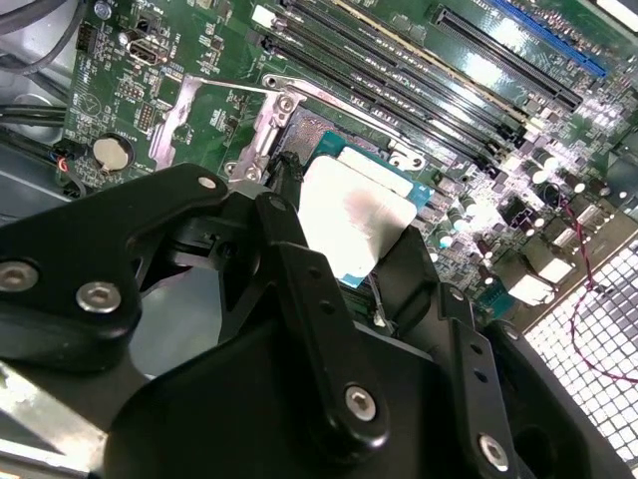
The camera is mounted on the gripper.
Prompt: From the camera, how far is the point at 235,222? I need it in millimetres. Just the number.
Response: 104

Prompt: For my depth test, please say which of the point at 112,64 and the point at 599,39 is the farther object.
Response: point at 112,64

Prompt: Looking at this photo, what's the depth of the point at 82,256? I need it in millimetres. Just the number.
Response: 66

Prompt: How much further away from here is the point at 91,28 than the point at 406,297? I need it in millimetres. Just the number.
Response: 65

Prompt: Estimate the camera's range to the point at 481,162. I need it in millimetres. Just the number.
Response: 223

